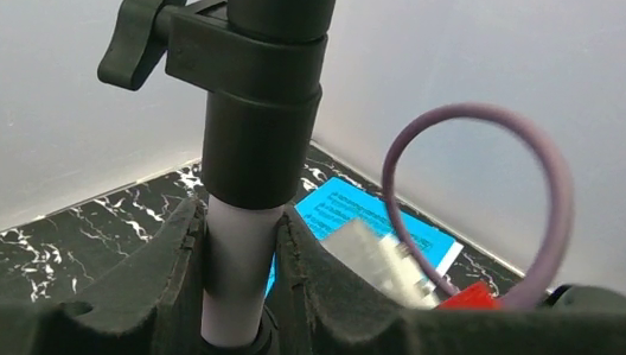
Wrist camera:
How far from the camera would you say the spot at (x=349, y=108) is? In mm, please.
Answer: It's roughly 917 mm from the lens.
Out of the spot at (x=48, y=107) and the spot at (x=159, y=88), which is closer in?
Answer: The spot at (x=48, y=107) is closer.
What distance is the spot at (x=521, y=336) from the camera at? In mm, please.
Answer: Close to 35 mm.
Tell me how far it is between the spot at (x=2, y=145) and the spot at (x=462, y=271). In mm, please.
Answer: ~613 mm
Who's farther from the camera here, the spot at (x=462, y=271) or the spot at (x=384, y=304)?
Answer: the spot at (x=462, y=271)
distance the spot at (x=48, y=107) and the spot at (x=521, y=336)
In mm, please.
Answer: That's roughly 650 mm.
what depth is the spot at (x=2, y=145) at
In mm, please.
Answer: The spot at (x=2, y=145) sits about 560 mm away.
